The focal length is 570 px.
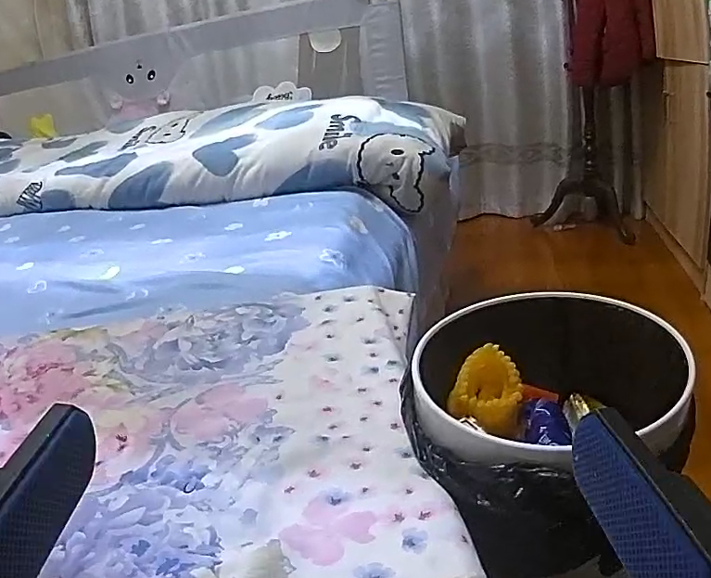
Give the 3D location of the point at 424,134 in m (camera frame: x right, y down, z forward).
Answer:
(0.141, -0.310, 1.124)

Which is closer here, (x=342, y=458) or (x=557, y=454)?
(x=557, y=454)

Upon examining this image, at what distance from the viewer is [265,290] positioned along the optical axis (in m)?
0.672

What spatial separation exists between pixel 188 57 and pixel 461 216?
1.354 meters

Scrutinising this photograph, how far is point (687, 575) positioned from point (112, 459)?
0.379 meters

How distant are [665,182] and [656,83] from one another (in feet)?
1.190

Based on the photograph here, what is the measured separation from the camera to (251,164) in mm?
1126

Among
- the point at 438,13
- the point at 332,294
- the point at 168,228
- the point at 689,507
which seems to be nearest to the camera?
the point at 689,507

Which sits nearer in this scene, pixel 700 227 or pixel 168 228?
pixel 168 228

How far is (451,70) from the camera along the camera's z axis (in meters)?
2.242

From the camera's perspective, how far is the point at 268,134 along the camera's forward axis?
3.819 ft

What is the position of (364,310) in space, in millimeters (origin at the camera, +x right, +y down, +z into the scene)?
(9, 20, 535)

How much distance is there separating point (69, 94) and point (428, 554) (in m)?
2.234

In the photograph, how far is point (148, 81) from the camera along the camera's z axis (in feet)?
6.028

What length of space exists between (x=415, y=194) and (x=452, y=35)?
147.5 centimetres

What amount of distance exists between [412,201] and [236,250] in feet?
1.148

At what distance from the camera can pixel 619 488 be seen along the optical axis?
0.302 ft

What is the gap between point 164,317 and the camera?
0.569m

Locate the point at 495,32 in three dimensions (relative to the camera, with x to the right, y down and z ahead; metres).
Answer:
(0.586, -1.038, 2.130)

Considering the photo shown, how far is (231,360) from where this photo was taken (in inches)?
18.93

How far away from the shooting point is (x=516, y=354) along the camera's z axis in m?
0.463

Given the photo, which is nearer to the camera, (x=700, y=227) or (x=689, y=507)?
(x=689, y=507)

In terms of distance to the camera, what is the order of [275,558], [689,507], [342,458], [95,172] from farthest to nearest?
[95,172]
[342,458]
[275,558]
[689,507]
